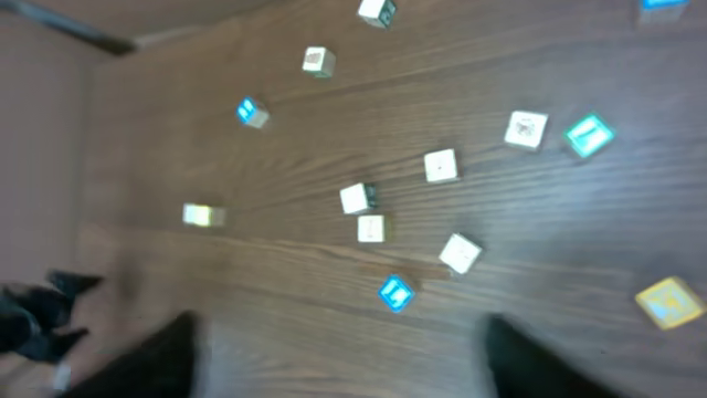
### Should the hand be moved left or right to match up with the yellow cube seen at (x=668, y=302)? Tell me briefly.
The lateral correction needed for the yellow cube seen at (x=668, y=302) is to the right.

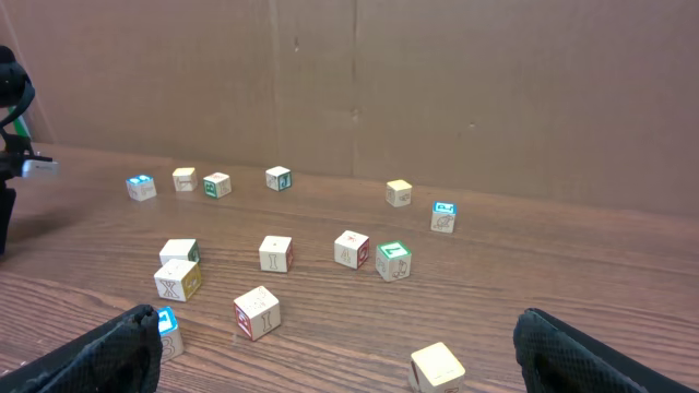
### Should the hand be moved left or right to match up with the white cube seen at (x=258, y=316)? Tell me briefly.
The lateral correction needed for the white cube seen at (x=258, y=316) is to the left.

